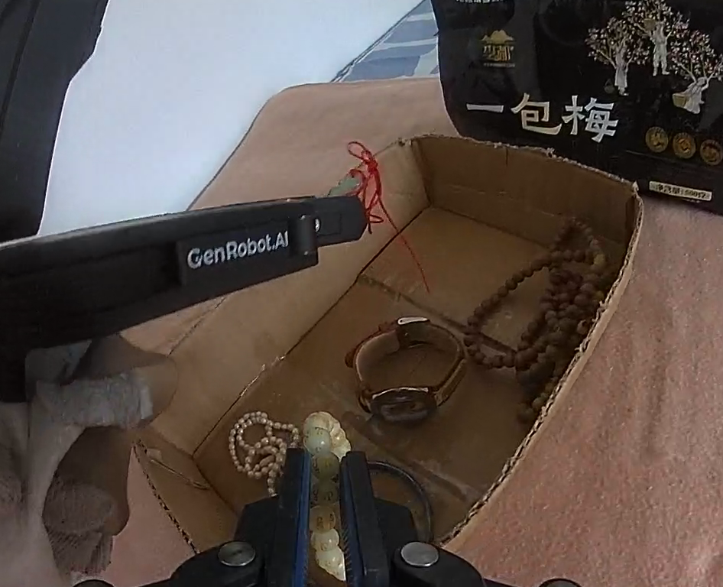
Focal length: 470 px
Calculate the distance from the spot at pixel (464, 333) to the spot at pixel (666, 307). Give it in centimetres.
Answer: Approximately 12.3 centimetres.
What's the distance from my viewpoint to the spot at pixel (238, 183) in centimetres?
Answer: Approximately 48.0 centimetres.
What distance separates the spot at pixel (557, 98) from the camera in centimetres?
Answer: Approximately 28.6 centimetres.
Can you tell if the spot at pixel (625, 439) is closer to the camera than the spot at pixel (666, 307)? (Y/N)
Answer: Y.
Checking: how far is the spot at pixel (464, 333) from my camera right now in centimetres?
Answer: Approximately 26.0 centimetres.
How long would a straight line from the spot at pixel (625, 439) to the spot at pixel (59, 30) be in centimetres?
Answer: Approximately 25.7 centimetres.
